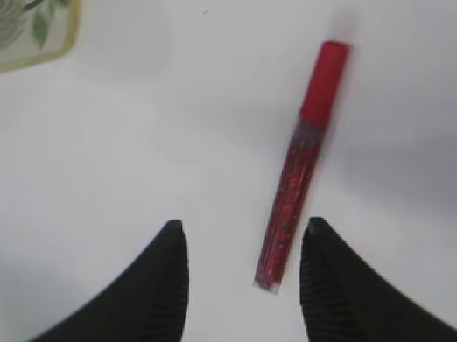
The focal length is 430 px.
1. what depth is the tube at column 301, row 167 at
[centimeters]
Around 19.0 cm.
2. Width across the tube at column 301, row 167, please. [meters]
Around 0.014 m.
